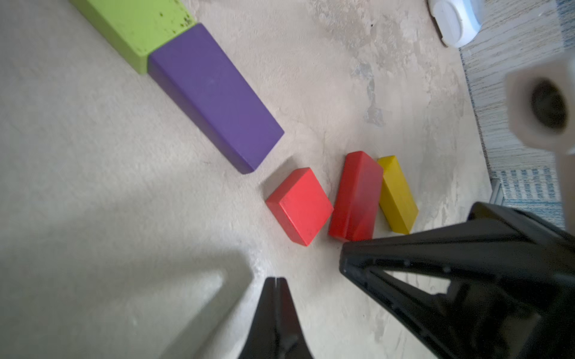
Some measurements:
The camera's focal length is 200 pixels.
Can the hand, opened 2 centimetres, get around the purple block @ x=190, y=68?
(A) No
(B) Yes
(A)
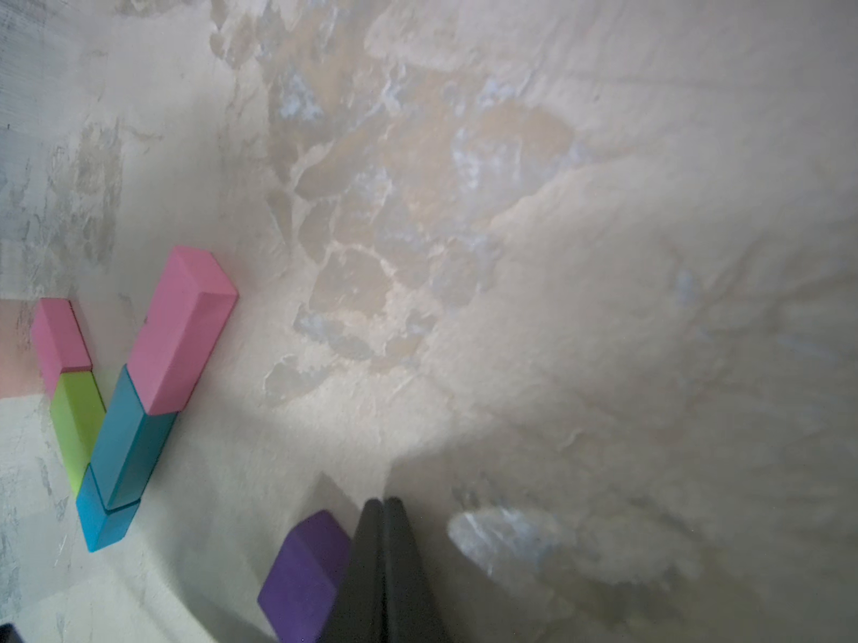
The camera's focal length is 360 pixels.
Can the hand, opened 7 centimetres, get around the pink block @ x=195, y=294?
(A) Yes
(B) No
(A)
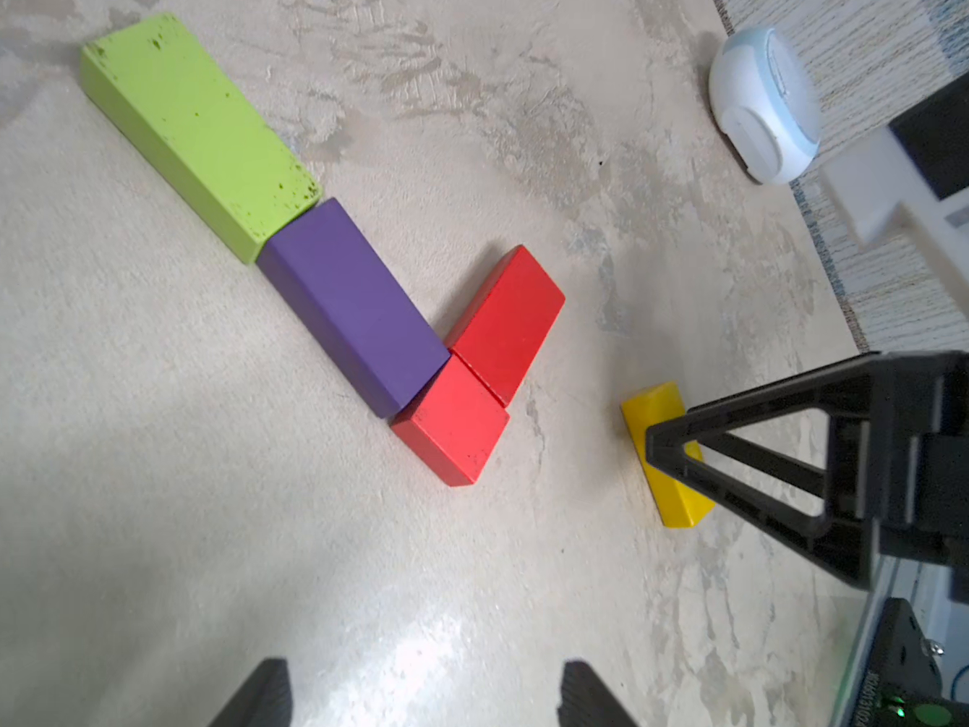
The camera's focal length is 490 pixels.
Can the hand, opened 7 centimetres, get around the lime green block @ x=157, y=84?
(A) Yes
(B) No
(A)
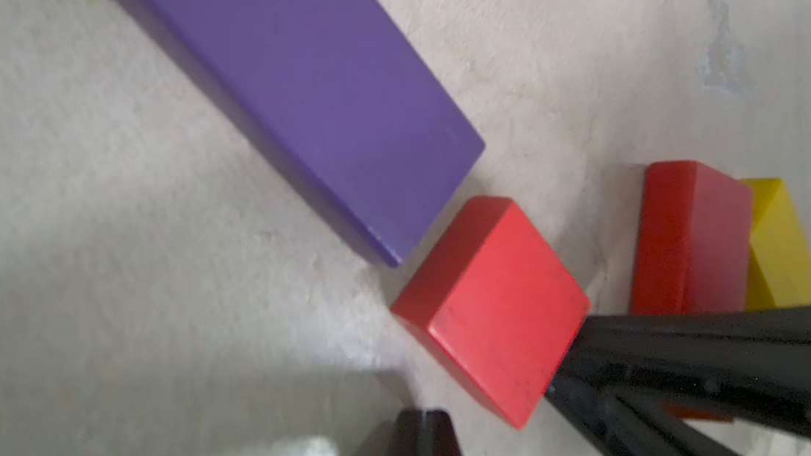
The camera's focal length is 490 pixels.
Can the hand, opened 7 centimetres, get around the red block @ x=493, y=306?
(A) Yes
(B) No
(A)
